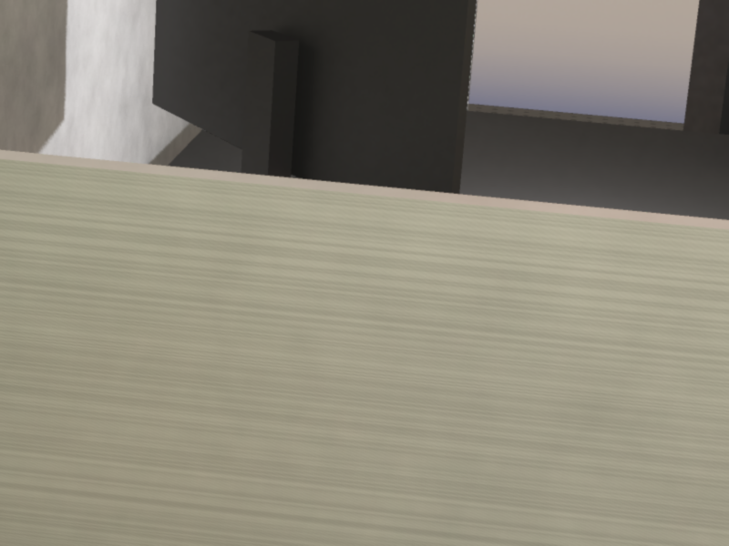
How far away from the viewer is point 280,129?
1.721 m

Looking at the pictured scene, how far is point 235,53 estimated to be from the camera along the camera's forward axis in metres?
1.822

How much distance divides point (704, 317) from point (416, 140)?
1.998ft

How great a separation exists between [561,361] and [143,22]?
4.830 feet

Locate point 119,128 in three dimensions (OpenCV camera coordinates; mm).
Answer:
(-305, -180, 2281)

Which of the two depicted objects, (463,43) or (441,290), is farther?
(463,43)

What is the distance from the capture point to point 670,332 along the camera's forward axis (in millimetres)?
971

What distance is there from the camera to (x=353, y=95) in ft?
5.346

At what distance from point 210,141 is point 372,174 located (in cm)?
93.6

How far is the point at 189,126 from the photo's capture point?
107.52 inches

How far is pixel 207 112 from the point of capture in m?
1.890

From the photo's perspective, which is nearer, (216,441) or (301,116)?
(216,441)

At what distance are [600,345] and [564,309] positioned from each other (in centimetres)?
2.8

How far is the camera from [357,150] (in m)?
1.631

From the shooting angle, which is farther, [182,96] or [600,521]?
[182,96]

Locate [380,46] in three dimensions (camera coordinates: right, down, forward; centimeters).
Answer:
(1.4, -19.6, 158.2)

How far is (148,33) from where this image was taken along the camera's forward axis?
94.12 inches
